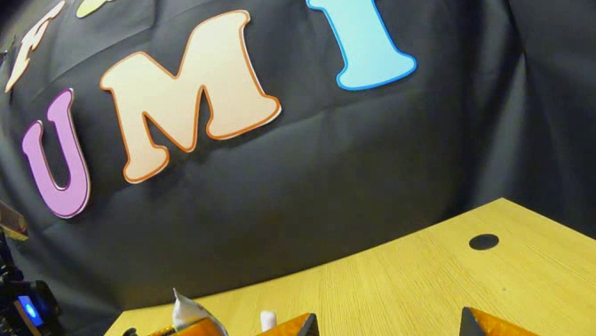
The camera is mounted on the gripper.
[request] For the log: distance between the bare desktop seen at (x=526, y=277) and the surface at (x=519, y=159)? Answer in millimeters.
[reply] 382
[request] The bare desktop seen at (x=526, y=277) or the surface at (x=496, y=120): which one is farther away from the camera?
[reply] surface at (x=496, y=120)
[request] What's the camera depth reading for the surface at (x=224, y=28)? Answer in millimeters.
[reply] 524
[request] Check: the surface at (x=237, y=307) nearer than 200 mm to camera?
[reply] no
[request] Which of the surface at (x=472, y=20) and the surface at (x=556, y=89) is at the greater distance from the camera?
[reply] surface at (x=472, y=20)
